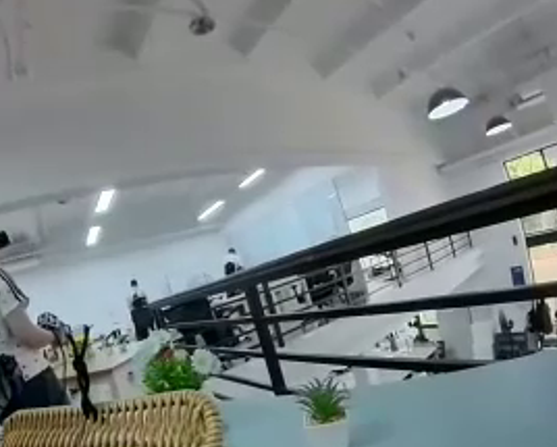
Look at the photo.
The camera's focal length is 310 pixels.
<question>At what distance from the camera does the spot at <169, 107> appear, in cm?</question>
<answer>303.5 cm.</answer>
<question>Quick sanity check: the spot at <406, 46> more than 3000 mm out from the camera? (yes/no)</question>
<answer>Yes.</answer>
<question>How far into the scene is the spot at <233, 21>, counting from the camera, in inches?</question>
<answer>131.3 in.</answer>
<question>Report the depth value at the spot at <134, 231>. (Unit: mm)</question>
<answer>4768 mm.</answer>
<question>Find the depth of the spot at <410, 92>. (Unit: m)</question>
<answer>5.176 m.</answer>
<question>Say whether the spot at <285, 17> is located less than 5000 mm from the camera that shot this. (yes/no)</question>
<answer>Yes.</answer>
